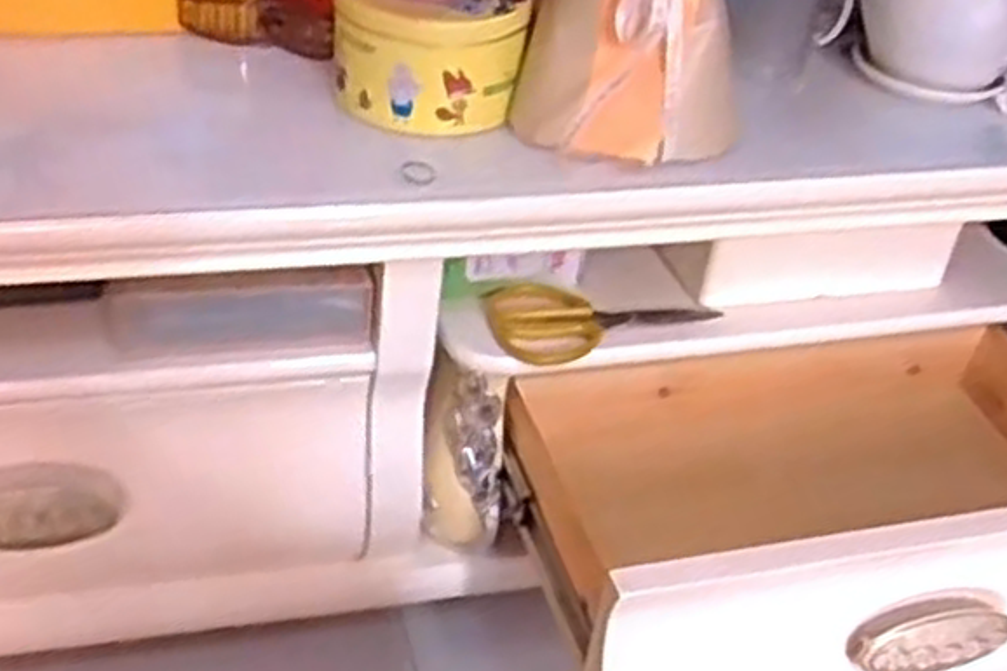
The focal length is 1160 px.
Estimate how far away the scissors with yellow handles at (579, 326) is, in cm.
87.7
